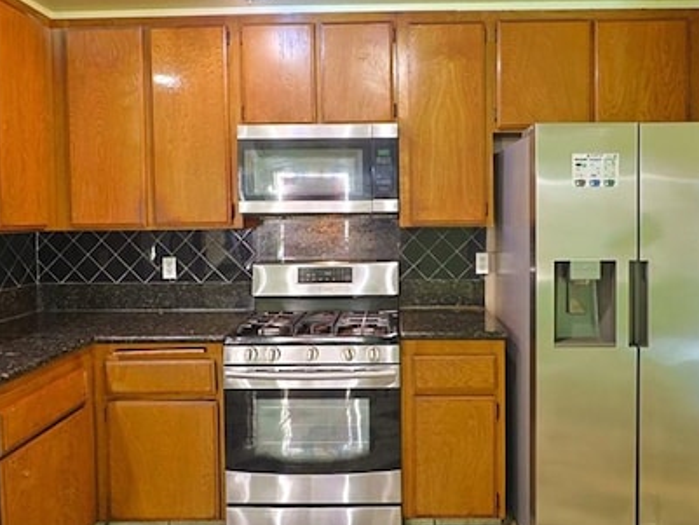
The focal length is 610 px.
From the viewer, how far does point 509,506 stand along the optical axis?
271cm

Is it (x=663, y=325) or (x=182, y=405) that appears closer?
(x=663, y=325)

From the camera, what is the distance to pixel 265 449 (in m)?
2.58

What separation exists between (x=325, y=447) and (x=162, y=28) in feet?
6.64

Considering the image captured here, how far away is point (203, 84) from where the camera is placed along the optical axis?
2847 millimetres

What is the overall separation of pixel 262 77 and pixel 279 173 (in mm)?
466

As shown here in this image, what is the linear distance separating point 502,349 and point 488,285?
592 millimetres

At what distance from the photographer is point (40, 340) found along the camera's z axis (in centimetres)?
249

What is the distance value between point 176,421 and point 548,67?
2.27 metres

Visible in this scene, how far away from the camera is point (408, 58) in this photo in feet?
9.12

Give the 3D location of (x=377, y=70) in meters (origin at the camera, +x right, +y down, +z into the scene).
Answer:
(0.13, -0.88, 2.79)

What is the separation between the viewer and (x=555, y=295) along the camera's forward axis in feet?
7.42

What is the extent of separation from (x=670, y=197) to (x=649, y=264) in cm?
25

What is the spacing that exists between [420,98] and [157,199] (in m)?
1.32

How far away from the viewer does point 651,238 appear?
2193 millimetres

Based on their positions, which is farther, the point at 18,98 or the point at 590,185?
the point at 18,98

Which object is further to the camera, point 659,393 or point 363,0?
point 363,0

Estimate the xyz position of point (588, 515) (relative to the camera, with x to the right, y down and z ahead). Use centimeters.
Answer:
(91, 96, 230)

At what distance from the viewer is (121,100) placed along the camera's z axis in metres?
2.87

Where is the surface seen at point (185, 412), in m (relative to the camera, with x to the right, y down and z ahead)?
(-0.69, 0.63, 2.62)

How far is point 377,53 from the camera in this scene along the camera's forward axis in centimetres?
279
